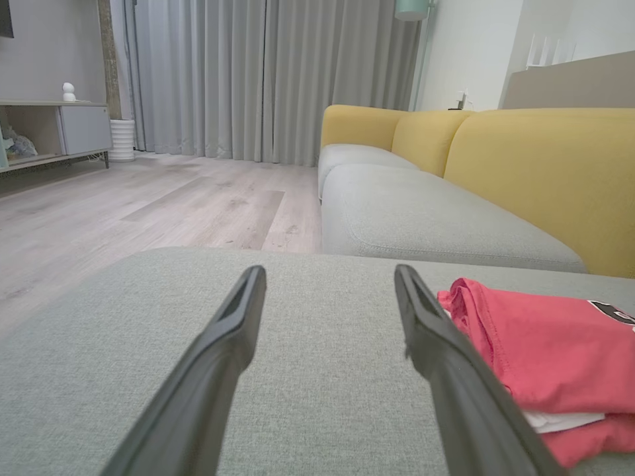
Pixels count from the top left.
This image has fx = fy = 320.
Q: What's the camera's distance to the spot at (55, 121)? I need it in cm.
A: I'd say 209 cm.
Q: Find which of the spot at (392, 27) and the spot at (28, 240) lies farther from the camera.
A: That would be the spot at (392, 27).
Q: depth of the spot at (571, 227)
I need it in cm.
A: The depth is 78 cm.
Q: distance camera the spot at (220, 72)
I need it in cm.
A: Its depth is about 341 cm.
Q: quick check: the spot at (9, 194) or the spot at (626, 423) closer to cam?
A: I'd say the spot at (626, 423).
